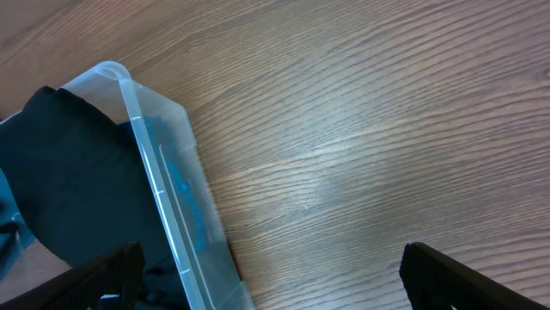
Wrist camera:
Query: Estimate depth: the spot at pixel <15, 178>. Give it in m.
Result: I'd say 0.333 m.
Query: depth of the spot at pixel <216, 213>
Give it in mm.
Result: Estimated at 399 mm.
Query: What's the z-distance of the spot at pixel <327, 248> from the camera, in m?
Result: Roughly 0.361 m.
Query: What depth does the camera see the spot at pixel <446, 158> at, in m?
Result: 0.327 m.
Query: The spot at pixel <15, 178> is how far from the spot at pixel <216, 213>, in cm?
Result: Estimated: 24.5 cm.
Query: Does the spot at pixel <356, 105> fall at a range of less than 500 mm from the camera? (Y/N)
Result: Y
